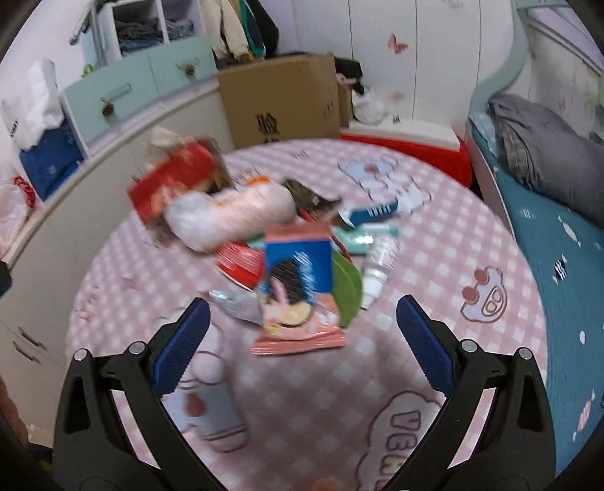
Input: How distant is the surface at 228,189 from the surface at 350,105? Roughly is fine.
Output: 118 centimeters
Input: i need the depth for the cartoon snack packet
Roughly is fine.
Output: 15 centimeters
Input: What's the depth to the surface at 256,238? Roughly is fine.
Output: 23 centimeters
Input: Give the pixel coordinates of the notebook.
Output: notebook not found
